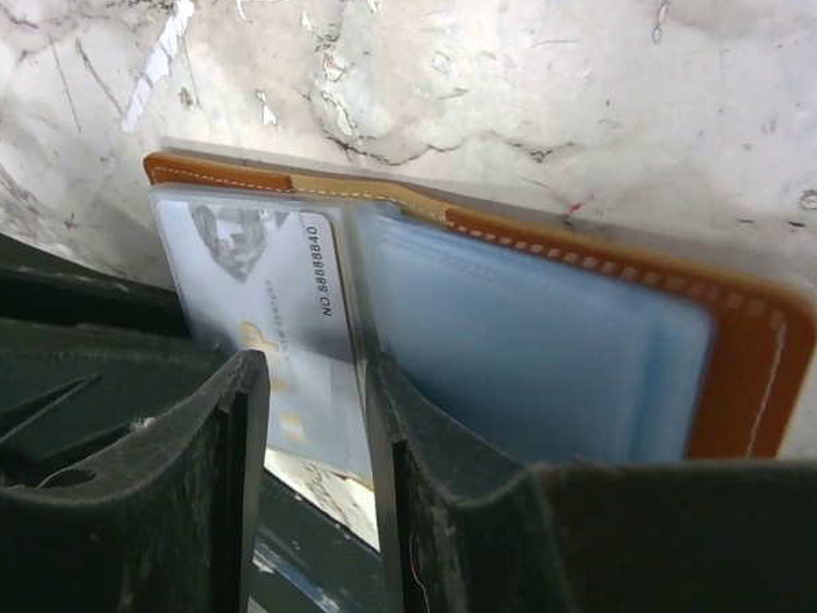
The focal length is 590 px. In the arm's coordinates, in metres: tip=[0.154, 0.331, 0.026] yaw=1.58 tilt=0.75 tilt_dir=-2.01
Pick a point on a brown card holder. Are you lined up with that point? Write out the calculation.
Brown card holder: pixel (767, 320)
Spot straight below the gripper: (334, 351)
Error right in the image ≈ 0.082 m
Error up in the image ≈ 0.044 m
Image right, in the arm's axes = (cos(yaw), sin(yaw)) = (cos(1.58), sin(1.58)) = (-0.009, 1.000)
Image up, in the arm's axes = (-sin(yaw), cos(yaw)) = (-1.000, -0.009)
Move = error right × image right + error up × image up = 0.082 × (-0.009, 1.000) + 0.044 × (-1.000, -0.009) = (-0.045, 0.082) m
New position = tip + move = (0.154, 0.331) + (-0.045, 0.082) = (0.109, 0.413) m
Distance to move = √((-0.045)² + 0.082²) = 0.094 m
Lined up (within 0.02 m)? 0.094 ≥ 0.02, so no
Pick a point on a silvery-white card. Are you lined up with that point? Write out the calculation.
Silvery-white card: pixel (250, 252)
Spot straight below the gripper: (334, 351)
Error right in the image ≈ -0.025 m
Error up in the image ≈ 0.022 m
Image right, in the arm's axes = (cos(yaw), sin(yaw)) = (cos(1.58), sin(1.58)) = (-0.009, 1.000)
Image up, in the arm's axes = (-sin(yaw), cos(yaw)) = (-1.000, -0.009)
Move = error right × image right + error up × image up = -0.025 × (-0.009, 1.000) + 0.022 × (-1.000, -0.009) = (-0.022, -0.025) m
New position = tip + move = (0.154, 0.331) + (-0.022, -0.025) = (0.132, 0.306) m
Distance to move = √((-0.022)² + (-0.025)²) = 0.033 m
Lined up (within 0.02 m)? 0.033 ≥ 0.02, so no
